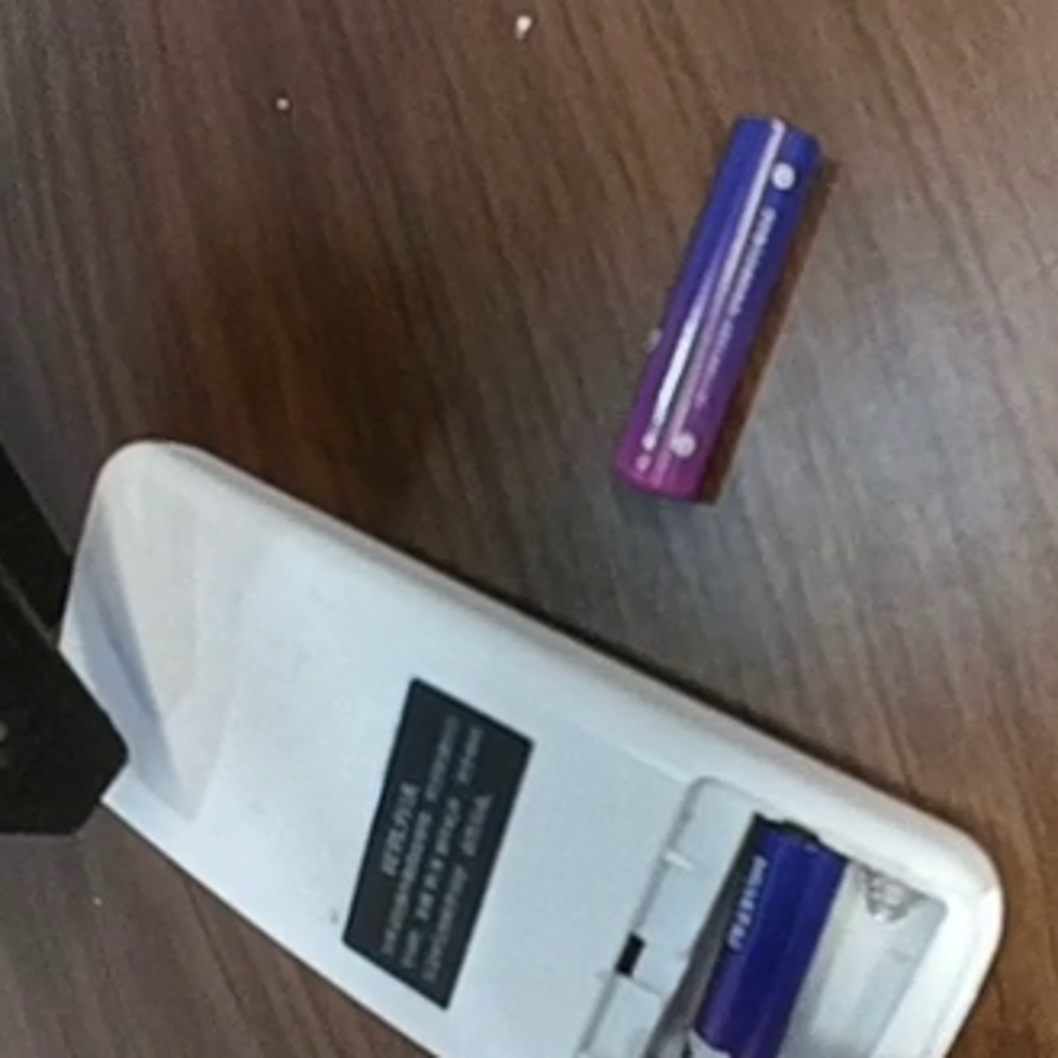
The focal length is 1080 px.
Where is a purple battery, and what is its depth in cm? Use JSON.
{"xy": [731, 265], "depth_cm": 11.1}
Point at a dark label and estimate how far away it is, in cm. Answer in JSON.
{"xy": [455, 770], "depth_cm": 11.7}
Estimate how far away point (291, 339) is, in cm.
14.7
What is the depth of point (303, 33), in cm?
14.5
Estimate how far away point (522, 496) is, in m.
0.13
